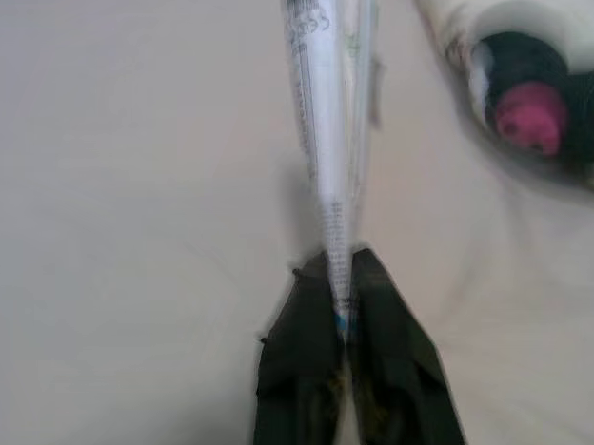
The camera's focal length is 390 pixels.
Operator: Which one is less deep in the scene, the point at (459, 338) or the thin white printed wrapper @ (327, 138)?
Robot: That would be the thin white printed wrapper @ (327, 138).
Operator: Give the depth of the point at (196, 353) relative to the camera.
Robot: The depth is 16.0 cm.
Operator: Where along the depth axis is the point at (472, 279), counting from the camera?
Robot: The depth is 17.9 cm.
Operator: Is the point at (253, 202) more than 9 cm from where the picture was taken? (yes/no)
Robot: Yes
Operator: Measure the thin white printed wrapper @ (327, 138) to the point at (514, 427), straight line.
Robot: Close to 12.8 cm.
